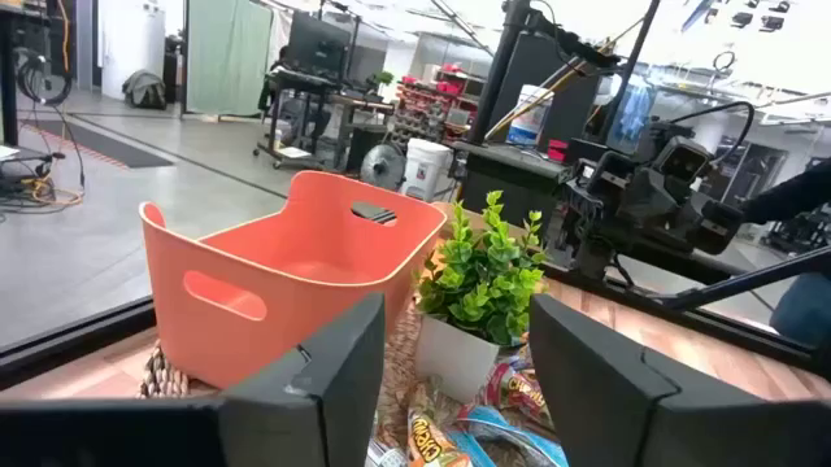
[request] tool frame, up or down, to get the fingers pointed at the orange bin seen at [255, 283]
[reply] down
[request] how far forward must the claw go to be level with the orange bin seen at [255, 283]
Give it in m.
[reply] 0.131 meters
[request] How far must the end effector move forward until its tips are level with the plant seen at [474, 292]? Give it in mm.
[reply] 187 millimeters
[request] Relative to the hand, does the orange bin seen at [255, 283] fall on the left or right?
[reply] left
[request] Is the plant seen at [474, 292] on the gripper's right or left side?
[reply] right
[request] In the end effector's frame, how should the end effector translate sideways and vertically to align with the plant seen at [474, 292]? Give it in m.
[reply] 0.031 meters right and 0.092 meters down
